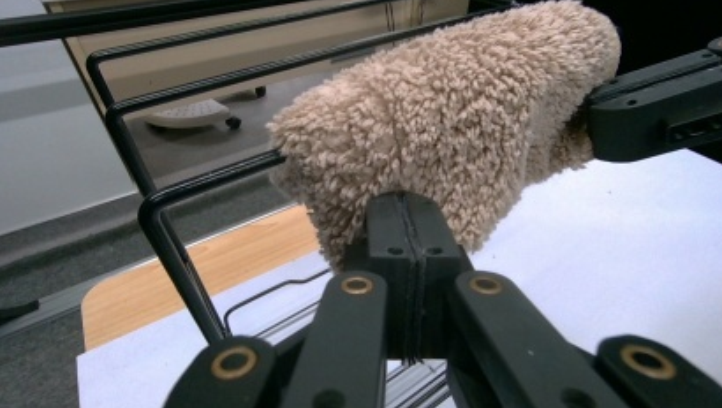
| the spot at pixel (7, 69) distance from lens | 937 mm. |
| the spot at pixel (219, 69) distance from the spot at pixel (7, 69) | 530 mm. |
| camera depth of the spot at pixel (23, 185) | 1097 mm. |
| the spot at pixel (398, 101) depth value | 119 mm. |
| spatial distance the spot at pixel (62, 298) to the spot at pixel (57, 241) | 253 mm. |
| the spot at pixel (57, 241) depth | 1220 mm. |
